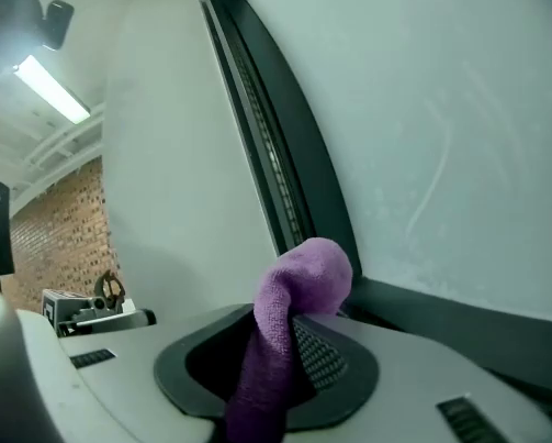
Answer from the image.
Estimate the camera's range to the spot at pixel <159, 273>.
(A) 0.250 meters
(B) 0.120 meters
(A)
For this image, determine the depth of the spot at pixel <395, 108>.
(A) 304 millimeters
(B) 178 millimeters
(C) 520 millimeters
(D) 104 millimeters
(D)
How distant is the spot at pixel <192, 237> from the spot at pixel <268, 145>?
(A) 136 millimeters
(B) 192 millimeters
(B)
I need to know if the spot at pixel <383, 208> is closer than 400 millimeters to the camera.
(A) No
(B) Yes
(B)
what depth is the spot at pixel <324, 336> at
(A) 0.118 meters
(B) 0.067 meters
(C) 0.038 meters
(B)
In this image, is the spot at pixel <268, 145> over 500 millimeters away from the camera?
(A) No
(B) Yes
(A)
